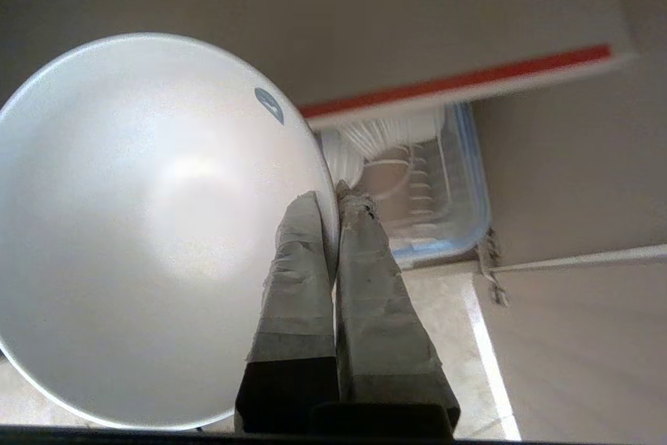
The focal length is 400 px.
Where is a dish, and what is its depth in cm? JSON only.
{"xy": [133, 228], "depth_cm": 16.1}
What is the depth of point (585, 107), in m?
0.240
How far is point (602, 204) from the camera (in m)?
0.242
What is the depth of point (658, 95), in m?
0.182
